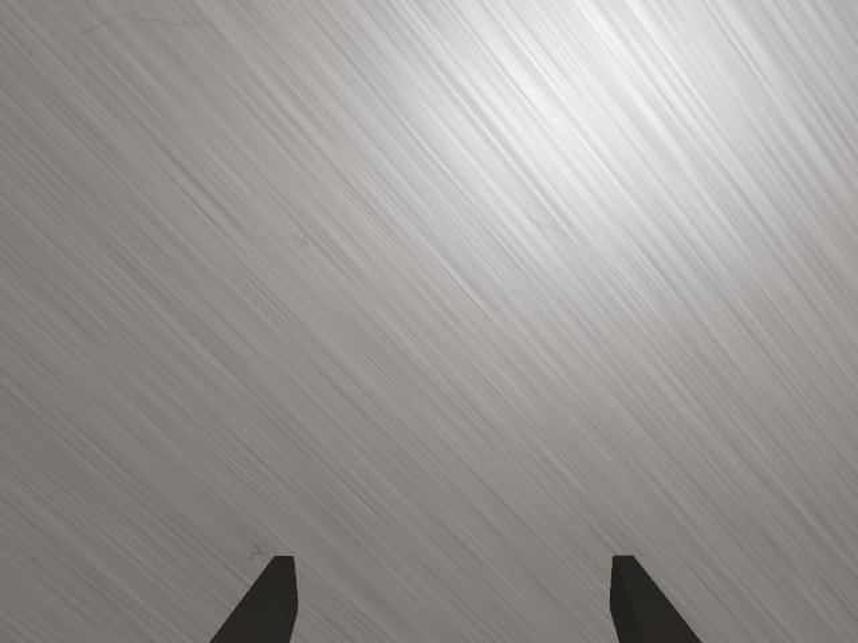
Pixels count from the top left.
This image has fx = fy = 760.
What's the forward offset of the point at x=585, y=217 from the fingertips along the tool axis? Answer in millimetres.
10 millimetres more.

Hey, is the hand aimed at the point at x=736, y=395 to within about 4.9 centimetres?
no

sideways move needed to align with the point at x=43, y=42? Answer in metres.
Looks like 0.069 metres left.

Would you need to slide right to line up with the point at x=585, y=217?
yes

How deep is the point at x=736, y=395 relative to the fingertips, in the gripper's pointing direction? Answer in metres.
It's 0.010 metres.

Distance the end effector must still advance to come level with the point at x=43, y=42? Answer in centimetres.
0.8 centimetres more.

